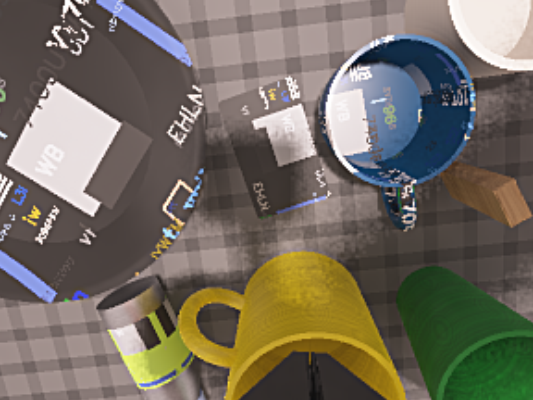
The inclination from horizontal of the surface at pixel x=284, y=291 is 90°.
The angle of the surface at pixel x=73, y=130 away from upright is 90°.
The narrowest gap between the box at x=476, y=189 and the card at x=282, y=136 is 0.08 m.
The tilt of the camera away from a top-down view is 12°.
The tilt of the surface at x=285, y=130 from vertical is 90°.
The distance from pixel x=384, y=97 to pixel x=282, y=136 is 0.07 m.
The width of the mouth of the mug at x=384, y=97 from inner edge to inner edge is 0.07 m.
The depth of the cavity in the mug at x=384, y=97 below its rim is 0.07 m.
